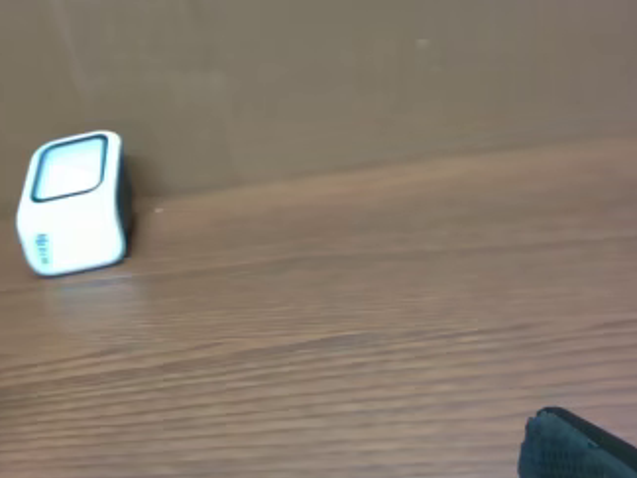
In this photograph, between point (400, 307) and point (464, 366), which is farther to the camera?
point (400, 307)

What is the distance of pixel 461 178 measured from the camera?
58.3cm

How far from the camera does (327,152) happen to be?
0.634 metres

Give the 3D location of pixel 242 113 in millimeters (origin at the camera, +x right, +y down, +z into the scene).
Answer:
(-75, -124, 620)

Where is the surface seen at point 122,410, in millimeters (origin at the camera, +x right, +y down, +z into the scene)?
(-119, 104, 381)

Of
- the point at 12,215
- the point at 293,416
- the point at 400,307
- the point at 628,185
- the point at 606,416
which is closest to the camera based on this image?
the point at 606,416

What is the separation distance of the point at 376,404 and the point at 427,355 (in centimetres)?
4.8

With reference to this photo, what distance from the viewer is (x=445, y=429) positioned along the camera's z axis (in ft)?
1.108

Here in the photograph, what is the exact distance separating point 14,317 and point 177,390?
195 millimetres

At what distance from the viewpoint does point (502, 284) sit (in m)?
0.437

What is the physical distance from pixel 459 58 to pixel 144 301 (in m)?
0.344

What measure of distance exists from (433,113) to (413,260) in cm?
18.7

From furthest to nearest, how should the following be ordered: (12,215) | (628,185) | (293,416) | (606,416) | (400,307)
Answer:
(12,215), (628,185), (400,307), (293,416), (606,416)

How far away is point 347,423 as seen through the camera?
0.349 metres

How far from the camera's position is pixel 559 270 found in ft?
1.446

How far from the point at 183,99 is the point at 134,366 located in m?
0.301

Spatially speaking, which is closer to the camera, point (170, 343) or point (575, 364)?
point (575, 364)

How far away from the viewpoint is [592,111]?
59.4 cm

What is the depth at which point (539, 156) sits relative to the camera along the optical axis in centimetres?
59.6

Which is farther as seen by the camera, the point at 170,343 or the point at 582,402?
the point at 170,343

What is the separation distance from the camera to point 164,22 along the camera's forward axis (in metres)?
0.580

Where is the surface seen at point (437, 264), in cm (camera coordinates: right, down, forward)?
(8.1, 1.7, 46.9)
